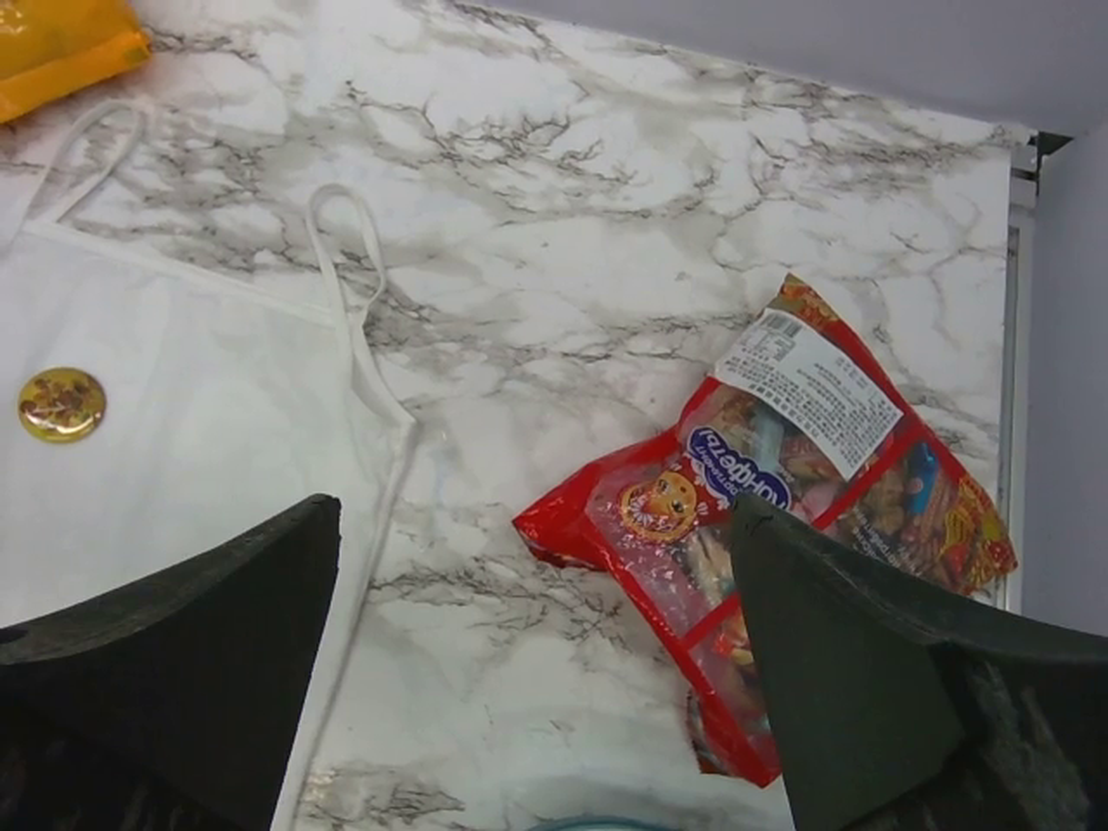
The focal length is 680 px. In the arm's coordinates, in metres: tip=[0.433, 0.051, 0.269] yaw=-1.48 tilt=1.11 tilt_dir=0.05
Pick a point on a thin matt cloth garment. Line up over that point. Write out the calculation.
Thin matt cloth garment: at (251, 405)
Where the gripper would land: (510, 556)
Gap right in the picture ~ -0.151 m
Gap up in the picture ~ 0.086 m
Picture right, in the arm's axes = (cos(yaw), sin(yaw)) = (cos(-1.48), sin(-1.48)) = (0.091, -0.996)
Picture up, in the arm's axes = (-sin(yaw), cos(yaw)) = (0.996, 0.091)
Move = gap right * picture right + gap up * picture up = -0.151 * (0.091, -0.996) + 0.086 * (0.996, 0.091) = (0.072, 0.158) m
Goal = tip + move = (0.433, 0.051) + (0.072, 0.158) = (0.505, 0.209) m
Distance to move = sqrt(0.072**2 + 0.158**2) = 0.174 m
Lined up before the move (within 0.02 m)? 0.174 >= 0.02, so no
